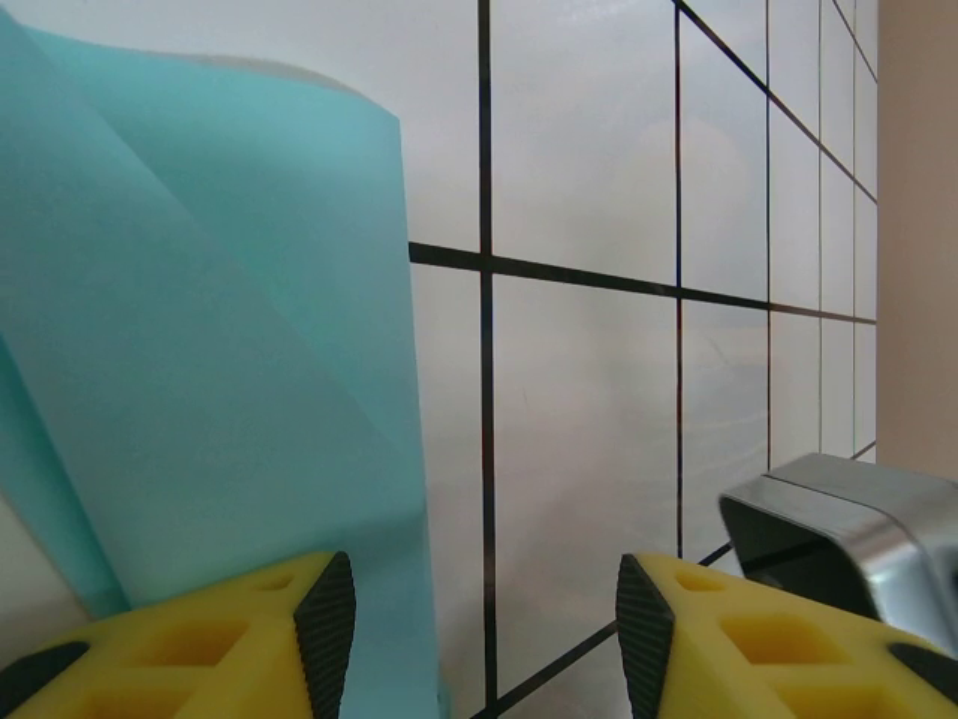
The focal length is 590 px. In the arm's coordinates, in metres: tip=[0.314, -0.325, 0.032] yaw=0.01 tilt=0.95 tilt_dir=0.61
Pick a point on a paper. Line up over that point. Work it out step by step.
Paper: at (196, 376)
Where the gripper would land: (384, 548)
Error right in the picture ≈ -0.035 m
Error up in the picture ≈ 0.032 m
Picture right, in the arm's axes = (cos(yaw), sin(yaw)) = (cos(0.01), sin(0.01)) = (1.000, 0.010)
Picture up, in the arm's axes = (-sin(yaw), cos(yaw)) = (-0.010, 1.000)
Move = error right · picture right + error up · picture up = -0.035 · (1.000, 0.010) + 0.032 · (-0.010, 1.000) = (-0.035, 0.032) m
New position = tip + move = (0.314, -0.325) + (-0.035, 0.032) = (0.279, -0.293) m
Length of the move = √((-0.035)² + 0.032²) = 0.047 m
Lined up before moving (within 0.02 m)? 0.047 ≥ 0.02, so no
